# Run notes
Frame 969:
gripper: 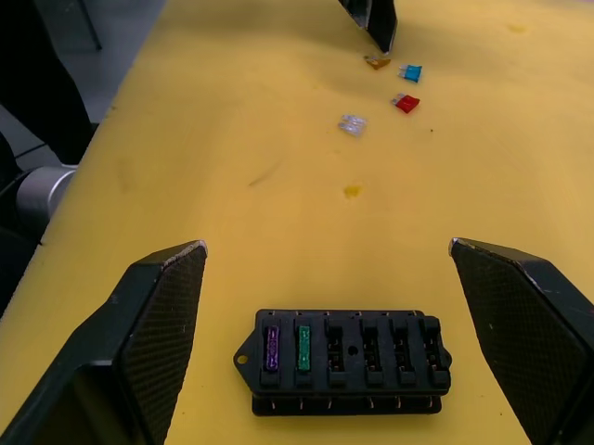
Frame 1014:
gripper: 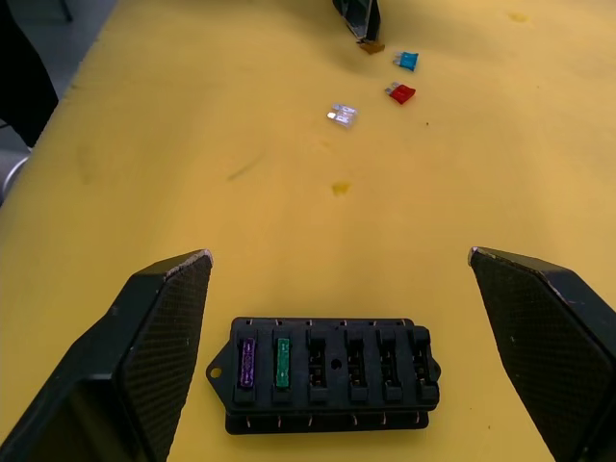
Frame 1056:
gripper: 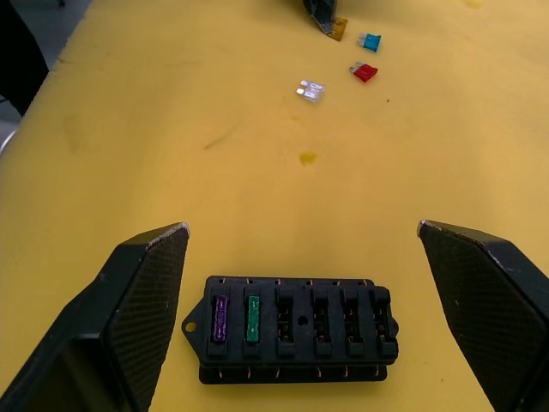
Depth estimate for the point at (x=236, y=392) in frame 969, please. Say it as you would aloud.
Seven inches.
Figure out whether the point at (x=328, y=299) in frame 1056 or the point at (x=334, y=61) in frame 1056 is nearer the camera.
The point at (x=328, y=299) in frame 1056.
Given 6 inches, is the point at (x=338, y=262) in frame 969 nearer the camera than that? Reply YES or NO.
NO.
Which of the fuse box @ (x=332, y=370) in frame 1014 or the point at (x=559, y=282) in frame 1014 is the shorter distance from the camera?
The point at (x=559, y=282) in frame 1014.
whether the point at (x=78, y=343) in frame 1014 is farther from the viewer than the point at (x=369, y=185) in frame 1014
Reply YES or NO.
NO.
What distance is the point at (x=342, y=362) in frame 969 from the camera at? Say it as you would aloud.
Seven inches.
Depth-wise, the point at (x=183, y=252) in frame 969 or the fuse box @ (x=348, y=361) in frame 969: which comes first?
The point at (x=183, y=252) in frame 969.
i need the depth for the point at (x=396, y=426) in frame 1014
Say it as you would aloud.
Seven inches.
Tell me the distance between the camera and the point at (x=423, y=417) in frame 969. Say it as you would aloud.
Eight inches.
